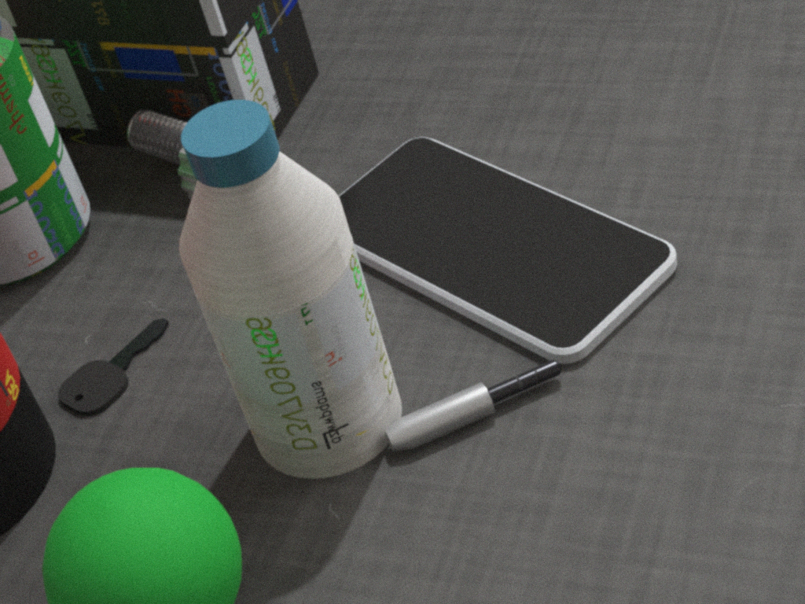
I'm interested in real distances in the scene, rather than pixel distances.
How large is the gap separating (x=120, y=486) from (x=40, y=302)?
0.670ft

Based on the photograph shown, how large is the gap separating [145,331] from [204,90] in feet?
0.409

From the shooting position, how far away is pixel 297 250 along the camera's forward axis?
1.730 feet

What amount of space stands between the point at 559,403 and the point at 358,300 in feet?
0.303

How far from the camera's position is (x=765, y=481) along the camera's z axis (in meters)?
0.552

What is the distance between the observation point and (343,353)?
22.05 inches

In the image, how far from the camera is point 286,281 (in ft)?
1.734

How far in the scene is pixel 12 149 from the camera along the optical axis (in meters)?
0.674

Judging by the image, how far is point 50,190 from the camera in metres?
0.699

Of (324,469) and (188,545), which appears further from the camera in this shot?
(324,469)

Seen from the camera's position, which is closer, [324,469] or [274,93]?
[324,469]

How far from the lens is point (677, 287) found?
629 mm

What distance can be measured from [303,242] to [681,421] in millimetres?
158

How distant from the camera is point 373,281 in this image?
2.195ft

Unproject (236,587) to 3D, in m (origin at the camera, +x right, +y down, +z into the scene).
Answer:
(-0.056, 0.096, 0.532)

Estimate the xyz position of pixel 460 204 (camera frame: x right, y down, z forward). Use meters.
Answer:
(0.025, -0.042, 0.681)

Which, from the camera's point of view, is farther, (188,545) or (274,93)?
(274,93)

